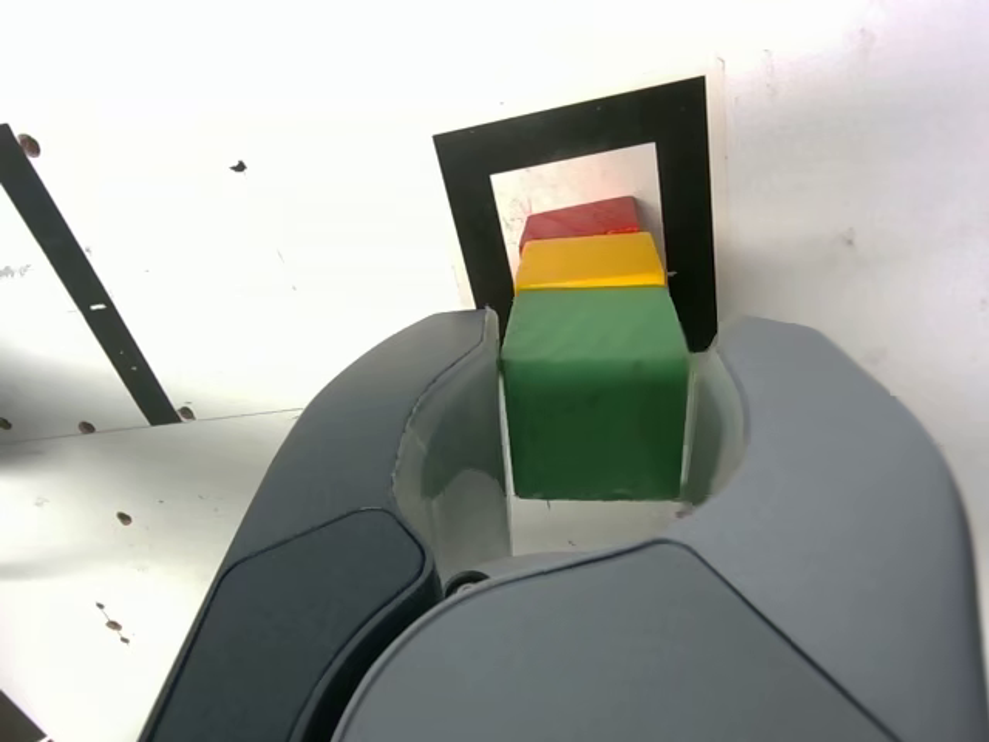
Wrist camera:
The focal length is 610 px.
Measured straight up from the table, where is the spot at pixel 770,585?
Its height is 19.0 cm.

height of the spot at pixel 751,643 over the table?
It's 19.6 cm up.

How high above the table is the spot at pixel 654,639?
It's 19.7 cm up.

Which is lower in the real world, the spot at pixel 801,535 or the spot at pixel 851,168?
The spot at pixel 851,168 is lower.

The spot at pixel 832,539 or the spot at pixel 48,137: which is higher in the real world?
The spot at pixel 832,539 is higher.

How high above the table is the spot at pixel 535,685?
It's 20.2 cm up.

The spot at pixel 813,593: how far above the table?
It's 19.1 cm up.

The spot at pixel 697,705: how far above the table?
It's 20.2 cm up.

